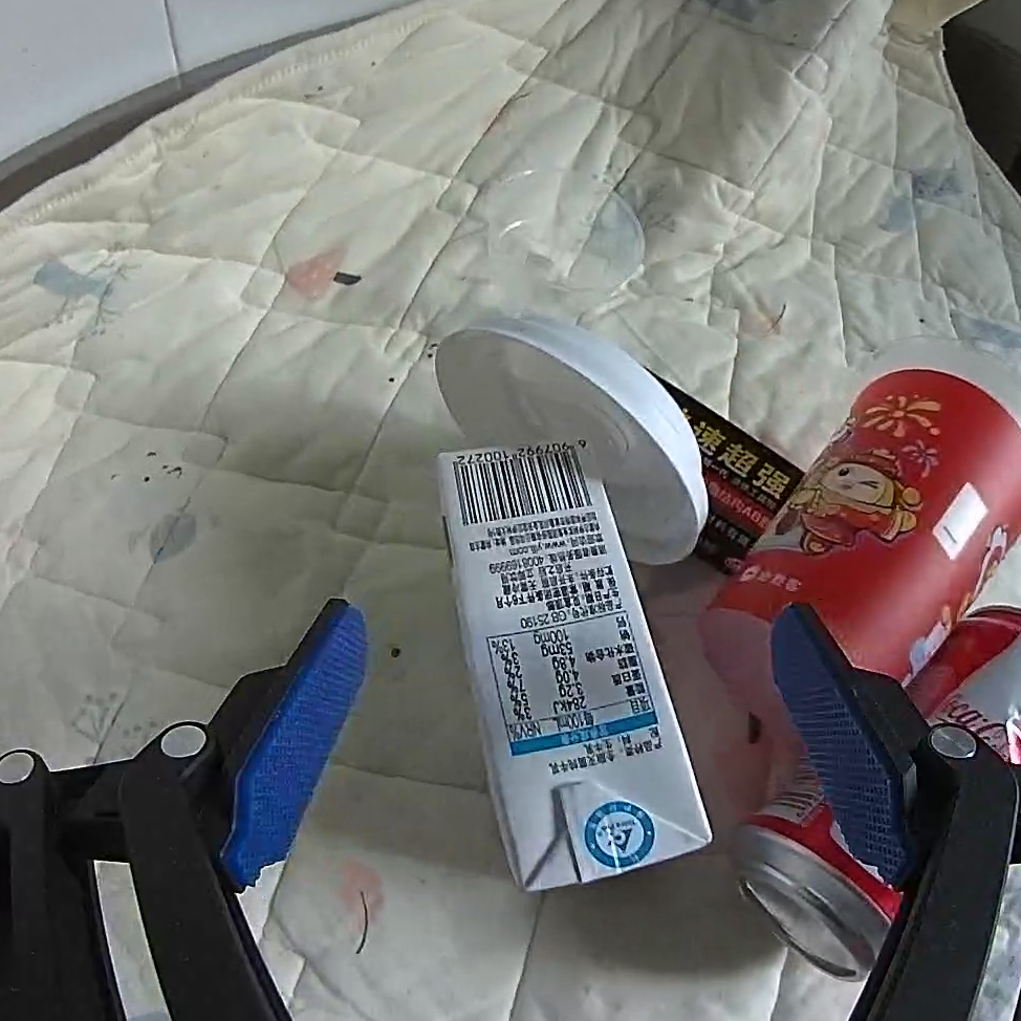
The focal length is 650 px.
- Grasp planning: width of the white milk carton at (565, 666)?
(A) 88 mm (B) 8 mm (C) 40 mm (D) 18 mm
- (C) 40 mm
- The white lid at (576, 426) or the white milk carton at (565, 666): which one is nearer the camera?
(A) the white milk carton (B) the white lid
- (A) the white milk carton
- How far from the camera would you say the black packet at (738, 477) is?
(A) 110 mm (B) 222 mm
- (B) 222 mm
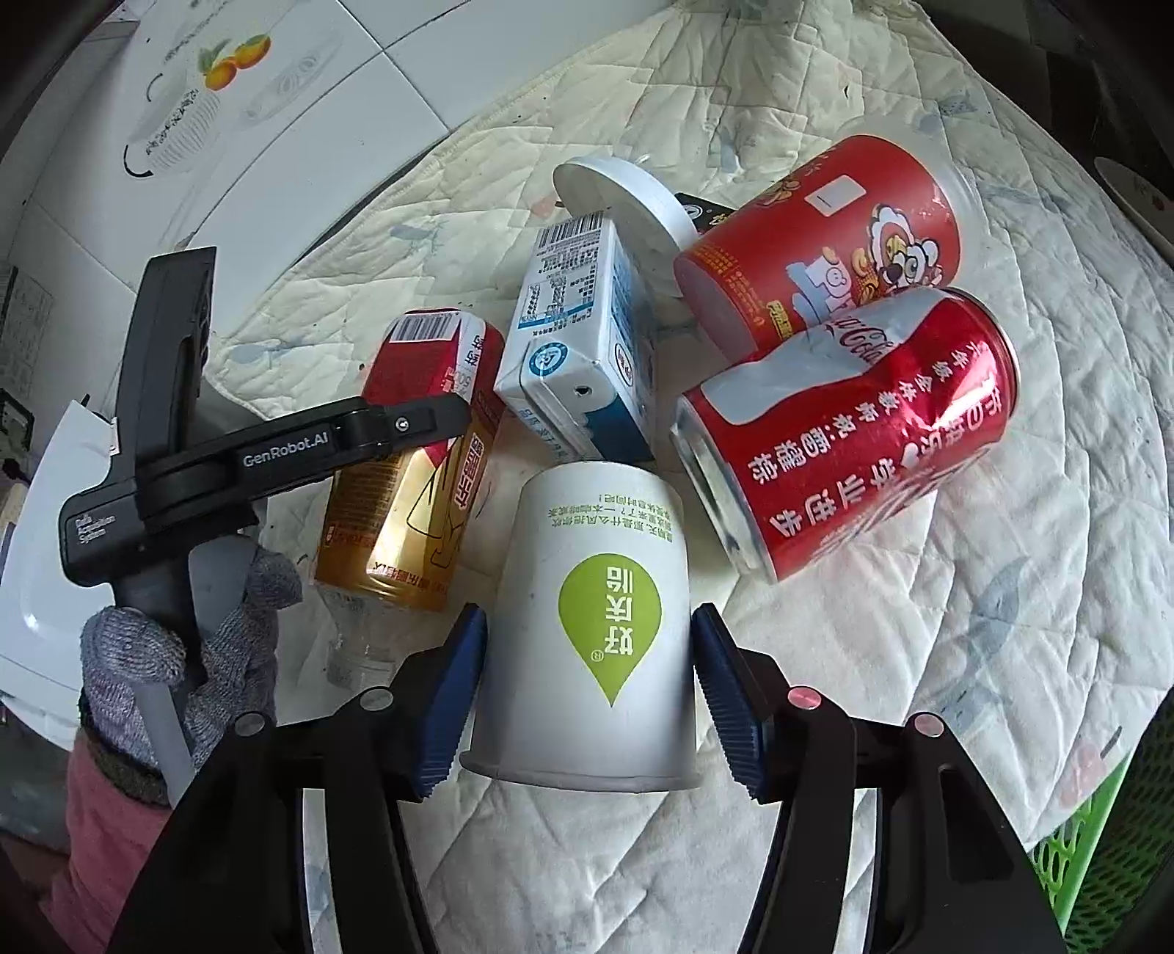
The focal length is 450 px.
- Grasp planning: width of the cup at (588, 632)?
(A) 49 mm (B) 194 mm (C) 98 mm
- (A) 49 mm
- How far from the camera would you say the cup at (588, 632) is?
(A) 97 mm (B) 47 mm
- (A) 97 mm
